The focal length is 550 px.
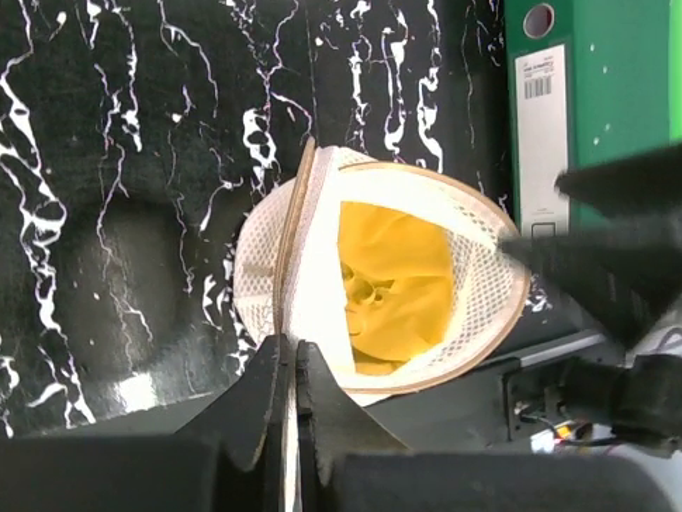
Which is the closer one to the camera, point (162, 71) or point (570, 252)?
point (570, 252)

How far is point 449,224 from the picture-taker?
14.93 inches

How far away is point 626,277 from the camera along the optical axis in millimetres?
245

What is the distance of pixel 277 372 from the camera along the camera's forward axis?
11.4 cm

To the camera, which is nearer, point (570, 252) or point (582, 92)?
point (570, 252)

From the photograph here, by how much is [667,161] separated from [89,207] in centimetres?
33.7

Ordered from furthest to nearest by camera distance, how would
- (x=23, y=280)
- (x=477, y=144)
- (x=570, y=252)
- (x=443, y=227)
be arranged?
1. (x=477, y=144)
2. (x=443, y=227)
3. (x=23, y=280)
4. (x=570, y=252)

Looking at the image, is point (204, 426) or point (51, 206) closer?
point (204, 426)

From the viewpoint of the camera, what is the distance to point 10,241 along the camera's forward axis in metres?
0.317

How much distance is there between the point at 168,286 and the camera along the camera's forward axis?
370 millimetres

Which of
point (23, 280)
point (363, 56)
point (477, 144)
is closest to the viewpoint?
point (23, 280)

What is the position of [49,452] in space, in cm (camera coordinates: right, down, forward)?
(-1.8, 1.2, 3.2)

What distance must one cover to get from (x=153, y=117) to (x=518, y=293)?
268mm

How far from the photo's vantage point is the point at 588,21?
501mm

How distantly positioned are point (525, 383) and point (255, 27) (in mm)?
418

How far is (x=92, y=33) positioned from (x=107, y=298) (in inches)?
6.72

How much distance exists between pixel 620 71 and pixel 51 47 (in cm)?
51.3

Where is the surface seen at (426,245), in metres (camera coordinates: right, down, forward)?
(0.063, -0.007, 0.413)

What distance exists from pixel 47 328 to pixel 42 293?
22 millimetres

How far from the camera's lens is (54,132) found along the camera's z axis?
0.331 metres

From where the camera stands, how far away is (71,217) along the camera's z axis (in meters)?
0.336

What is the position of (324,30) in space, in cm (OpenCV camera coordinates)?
(-1.4, -17.8, 44.1)

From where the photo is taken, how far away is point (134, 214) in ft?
1.173
